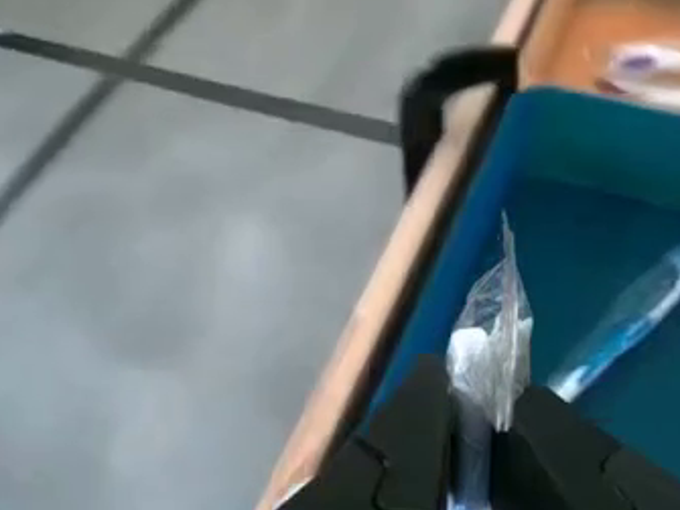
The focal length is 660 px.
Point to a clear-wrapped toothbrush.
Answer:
(486, 354)

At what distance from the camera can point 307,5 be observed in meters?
2.051

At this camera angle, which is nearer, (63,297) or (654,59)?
(654,59)

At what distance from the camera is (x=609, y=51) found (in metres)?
0.465

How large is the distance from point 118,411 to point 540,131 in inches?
46.11

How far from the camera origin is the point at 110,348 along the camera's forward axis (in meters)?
1.441

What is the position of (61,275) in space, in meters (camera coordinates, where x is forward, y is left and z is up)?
(1.582, 0.637, -0.049)

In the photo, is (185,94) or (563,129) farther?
(185,94)

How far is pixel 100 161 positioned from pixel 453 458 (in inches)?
71.98

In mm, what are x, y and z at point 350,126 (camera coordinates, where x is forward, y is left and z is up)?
(1721, -31, 329)

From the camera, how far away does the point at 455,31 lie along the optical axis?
187.7 centimetres

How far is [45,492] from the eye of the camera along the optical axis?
4.179 feet

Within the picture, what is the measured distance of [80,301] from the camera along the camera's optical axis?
152.9cm

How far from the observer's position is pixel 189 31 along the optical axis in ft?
6.754

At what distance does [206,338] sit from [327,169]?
20.25 inches

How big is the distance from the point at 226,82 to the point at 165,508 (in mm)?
1165

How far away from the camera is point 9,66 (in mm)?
2089

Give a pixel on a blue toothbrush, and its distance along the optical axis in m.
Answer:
[644,311], 0.343 m

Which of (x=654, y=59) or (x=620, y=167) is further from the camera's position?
(x=654, y=59)
